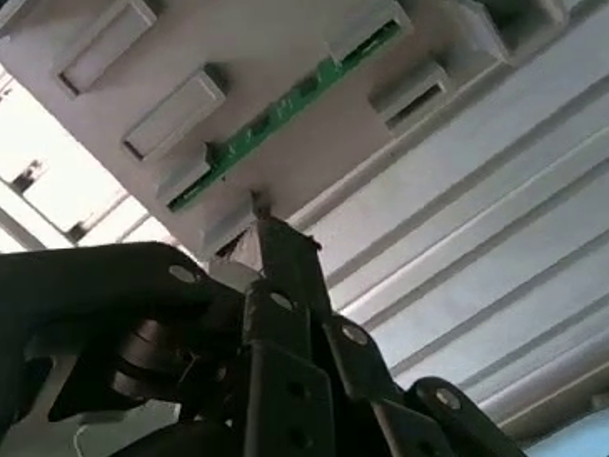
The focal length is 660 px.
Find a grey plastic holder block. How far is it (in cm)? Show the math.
Position in the image: (127, 19)
Edge pixels: (61, 85), (144, 2)
Apparent size = √((144 − 61)² + (85 − 2)²) = 117 px
Real size ≈ 5.5 cm
Depth = focal length × real size ÷ apparent size = 660 × 5.5 ÷ 117 = 31.0 cm
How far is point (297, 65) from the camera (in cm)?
31.7
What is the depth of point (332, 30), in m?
0.308
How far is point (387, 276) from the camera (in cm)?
38.4
